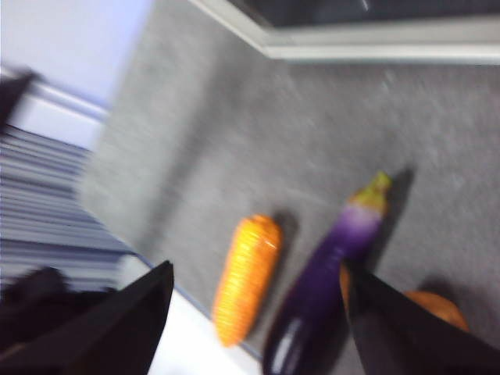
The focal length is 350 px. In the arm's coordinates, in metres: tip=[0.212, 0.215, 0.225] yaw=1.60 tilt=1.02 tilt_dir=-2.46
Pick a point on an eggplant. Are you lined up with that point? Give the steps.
Eggplant: at (313, 301)
Going straight down, the gripper lands at: (434, 298)
Offset right in the picture ≈ -0.077 m
Offset up in the picture ≈ -0.001 m
Picture right, in the arm's axes = (cos(yaw), sin(yaw)) = (cos(1.60), sin(1.60)) = (-0.029, 1.000)
Picture up, in the arm's axes = (-sin(yaw), cos(yaw)) = (-1.000, -0.029)
Move = offset right × picture right + offset up × picture up = -0.077 × (-0.029, 1.000) + (-0.001) × (-1.000, -0.029) = (0.003, -0.077) m
Target = tip + move = (0.212, 0.215) + (0.003, -0.077) = (0.215, 0.138) m
Length of the move = √(0.003² + (-0.077)²) = 0.077 m
Lined up (within 0.02 m)? 0.077 ≥ 0.02, so no
